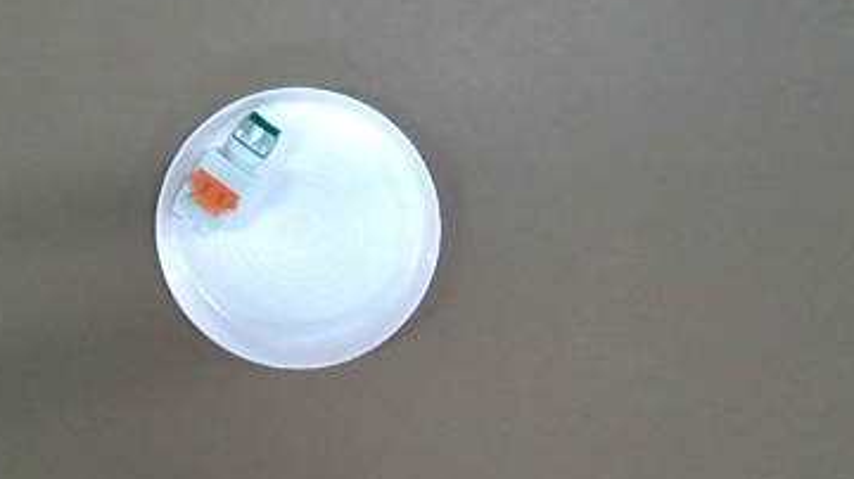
**In the real world, how wide is the white plate at column 316, row 271? [inches] A rough figure will do.**
Best guess: 7 inches.

**How much distance separates the camera from the white plate at column 316, row 271? [inches] A rough figure will do.**
Maybe 24 inches.

